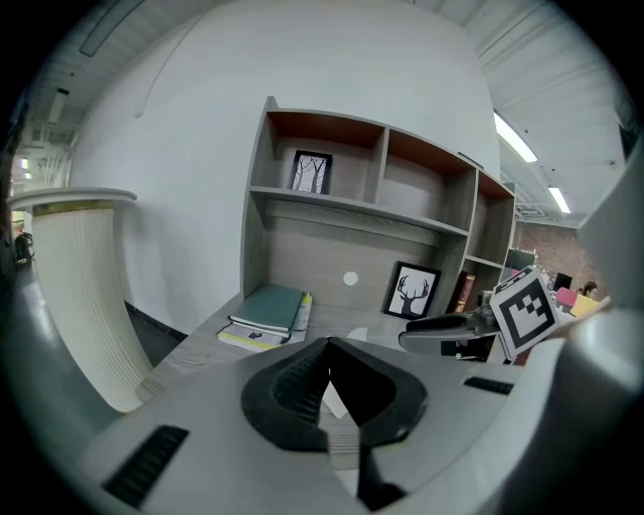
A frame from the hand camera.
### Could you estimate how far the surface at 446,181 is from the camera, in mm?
426 mm

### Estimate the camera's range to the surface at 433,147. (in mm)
300 mm

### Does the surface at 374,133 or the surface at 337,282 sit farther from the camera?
the surface at 337,282

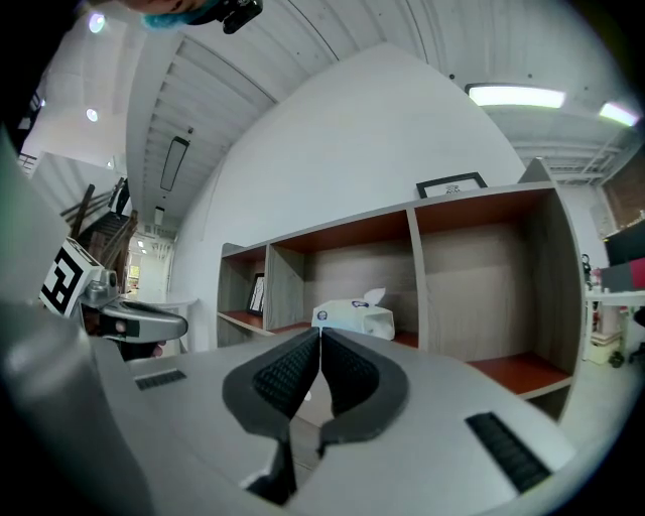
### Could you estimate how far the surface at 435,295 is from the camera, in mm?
252 mm

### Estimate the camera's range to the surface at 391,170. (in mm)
353 mm

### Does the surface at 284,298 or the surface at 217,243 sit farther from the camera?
the surface at 217,243

